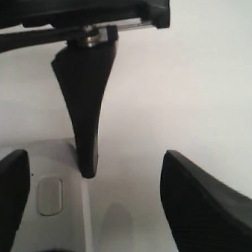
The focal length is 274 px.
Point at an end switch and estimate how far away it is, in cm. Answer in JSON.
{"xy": [50, 196], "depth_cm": 13.7}
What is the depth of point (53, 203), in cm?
13.5
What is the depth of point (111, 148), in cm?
17.7
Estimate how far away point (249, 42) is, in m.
0.212
